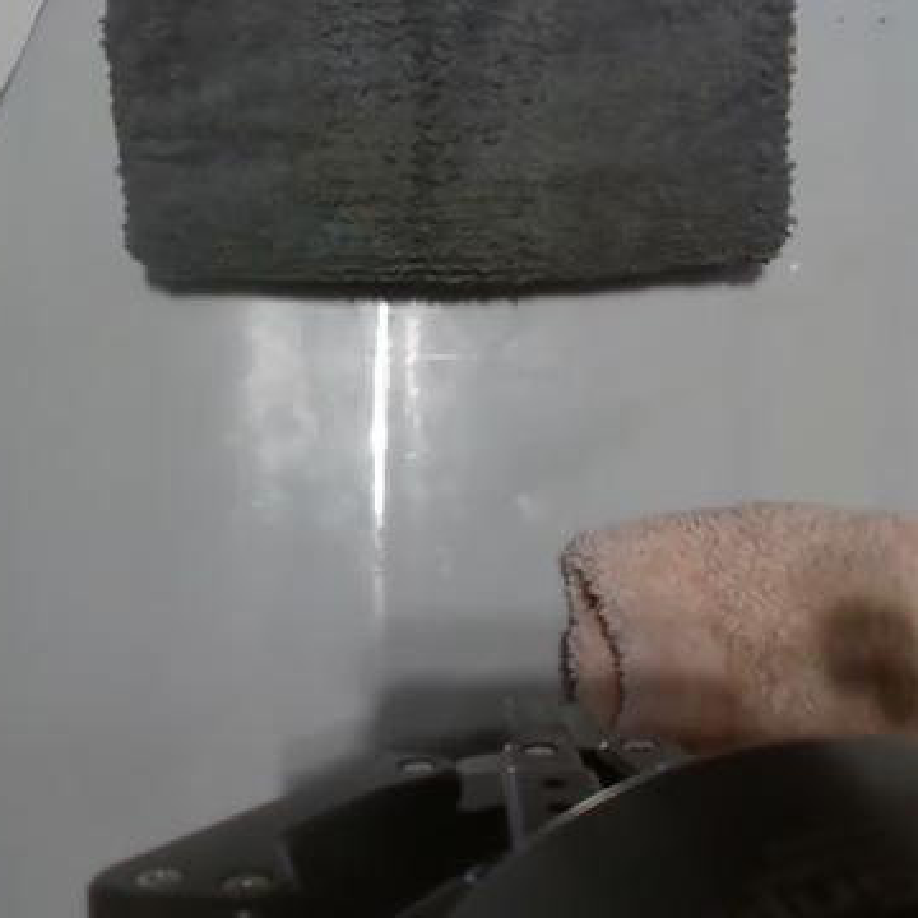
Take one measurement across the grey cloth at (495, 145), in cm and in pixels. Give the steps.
Physical span ~ 18.3 cm
Opposite edges: (121, 145), (786, 145)
Span in pixels = 786 - 121 = 665 px
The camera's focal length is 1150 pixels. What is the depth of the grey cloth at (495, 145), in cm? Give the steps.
Depth = focal length * physical span / span in pixels = 1150 * 18.3 / 665 = 31.6 cm
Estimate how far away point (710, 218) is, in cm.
32.2
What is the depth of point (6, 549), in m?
0.36
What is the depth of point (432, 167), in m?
0.32
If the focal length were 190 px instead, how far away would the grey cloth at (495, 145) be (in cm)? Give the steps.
Depth = focal length * physical span / span in pixels = 190 * 18.3 / 665 = 5.2 cm
